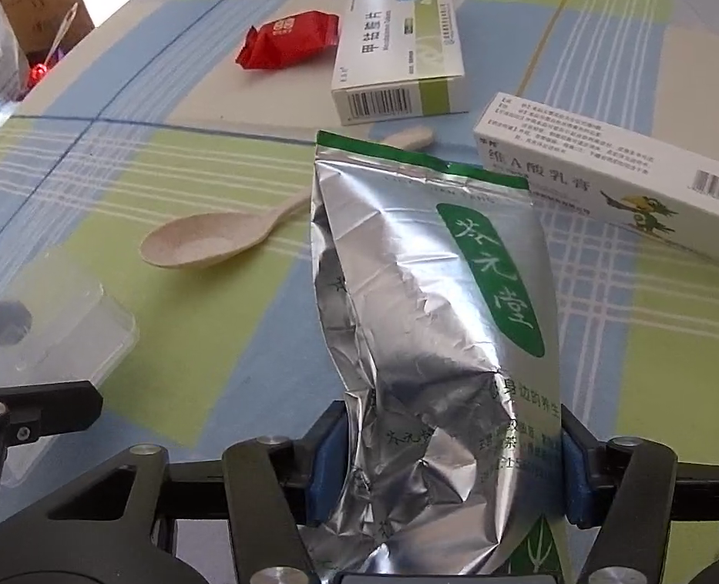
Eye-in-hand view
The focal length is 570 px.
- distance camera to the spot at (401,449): 11.6 cm
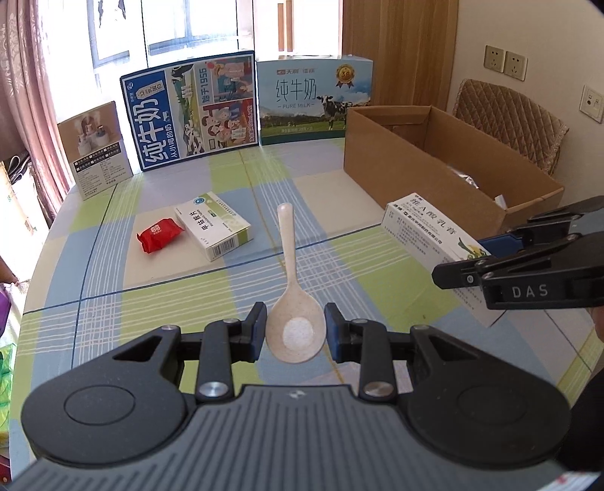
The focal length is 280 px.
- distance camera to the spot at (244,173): 52.8 cm
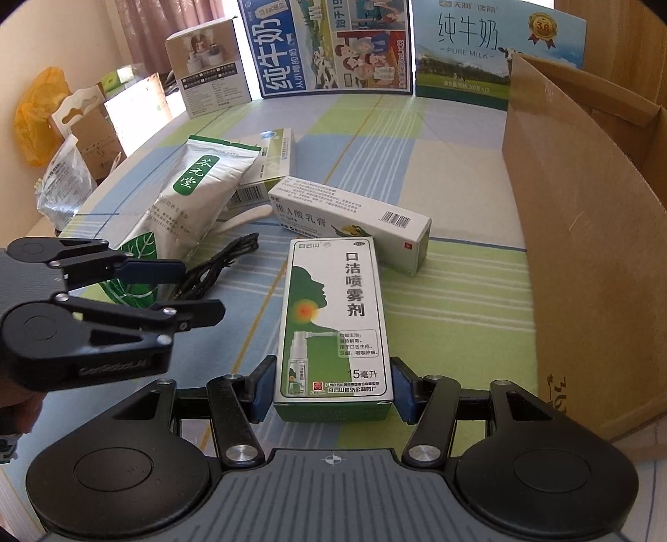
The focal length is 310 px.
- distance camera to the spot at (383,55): 39.1 cm
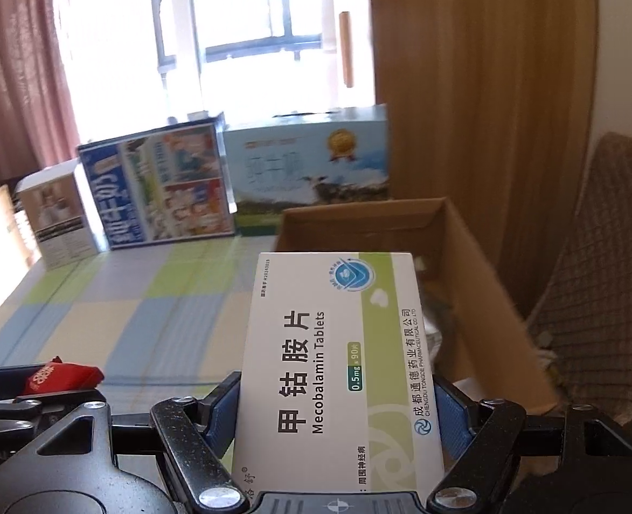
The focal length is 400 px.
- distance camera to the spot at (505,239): 87.5 cm
